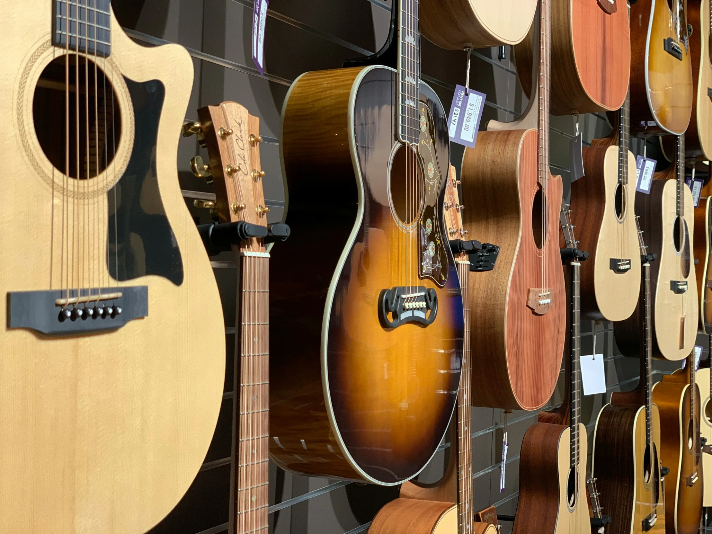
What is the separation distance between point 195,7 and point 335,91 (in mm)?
353

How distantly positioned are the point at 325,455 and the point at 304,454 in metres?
0.03

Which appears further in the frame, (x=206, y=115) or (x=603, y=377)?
(x=603, y=377)

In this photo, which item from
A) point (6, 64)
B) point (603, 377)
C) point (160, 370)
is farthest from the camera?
point (603, 377)

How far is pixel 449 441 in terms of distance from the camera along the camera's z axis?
1911 millimetres

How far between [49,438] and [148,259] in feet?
0.68

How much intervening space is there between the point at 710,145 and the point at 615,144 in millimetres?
995

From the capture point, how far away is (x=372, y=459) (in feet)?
3.48

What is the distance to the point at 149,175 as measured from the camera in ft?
2.55

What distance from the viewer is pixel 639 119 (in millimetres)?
2283

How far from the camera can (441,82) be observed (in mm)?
1865

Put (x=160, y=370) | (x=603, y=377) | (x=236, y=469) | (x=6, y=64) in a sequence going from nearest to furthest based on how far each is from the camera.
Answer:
1. (x=6, y=64)
2. (x=160, y=370)
3. (x=236, y=469)
4. (x=603, y=377)

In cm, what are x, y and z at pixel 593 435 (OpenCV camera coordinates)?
(79, 56, 238)

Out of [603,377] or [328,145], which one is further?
[603,377]

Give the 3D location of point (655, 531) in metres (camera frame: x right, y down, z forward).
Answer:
(0.95, 0.84, 2.27)

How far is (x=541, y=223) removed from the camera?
1.66 m

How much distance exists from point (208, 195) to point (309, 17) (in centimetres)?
45

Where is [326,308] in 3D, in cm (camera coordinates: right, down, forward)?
(-4, 6, 98)

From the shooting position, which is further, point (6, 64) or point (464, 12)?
point (464, 12)

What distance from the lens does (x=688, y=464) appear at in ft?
8.93

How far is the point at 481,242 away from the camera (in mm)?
1546

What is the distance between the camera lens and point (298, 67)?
1401mm

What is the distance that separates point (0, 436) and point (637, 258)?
1915 millimetres
